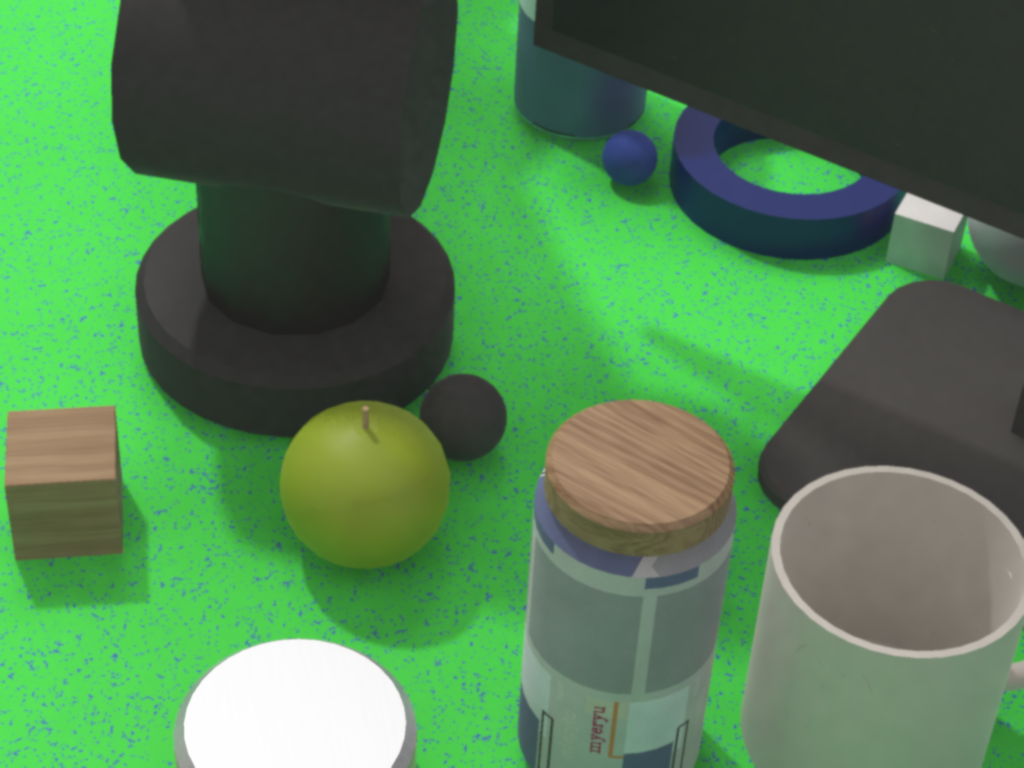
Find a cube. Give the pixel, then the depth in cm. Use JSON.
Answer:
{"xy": [925, 236], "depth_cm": 103.6}

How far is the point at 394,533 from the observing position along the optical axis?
861mm

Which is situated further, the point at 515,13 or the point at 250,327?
the point at 515,13

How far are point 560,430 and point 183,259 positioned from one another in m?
0.287

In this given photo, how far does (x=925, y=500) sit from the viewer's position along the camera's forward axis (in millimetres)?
820

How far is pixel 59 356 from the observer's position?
38.56 inches

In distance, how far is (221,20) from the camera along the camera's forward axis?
2.790 ft

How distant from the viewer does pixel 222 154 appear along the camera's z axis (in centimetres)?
87.2

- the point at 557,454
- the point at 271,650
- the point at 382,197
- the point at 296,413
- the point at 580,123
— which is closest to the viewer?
the point at 557,454

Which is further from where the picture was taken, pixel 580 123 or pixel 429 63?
pixel 580 123

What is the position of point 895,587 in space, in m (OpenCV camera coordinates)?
(0.144, 0.077, 0.853)

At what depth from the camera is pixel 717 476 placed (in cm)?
73.4

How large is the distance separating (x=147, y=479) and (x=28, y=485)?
0.238ft

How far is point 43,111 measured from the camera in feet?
3.644

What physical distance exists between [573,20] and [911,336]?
0.677ft

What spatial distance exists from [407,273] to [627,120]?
187mm

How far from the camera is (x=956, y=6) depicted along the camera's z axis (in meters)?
0.841

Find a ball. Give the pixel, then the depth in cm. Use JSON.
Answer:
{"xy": [464, 416], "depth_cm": 91.8}

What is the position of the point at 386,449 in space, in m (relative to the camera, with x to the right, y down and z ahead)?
(-0.048, 0.025, 0.860)
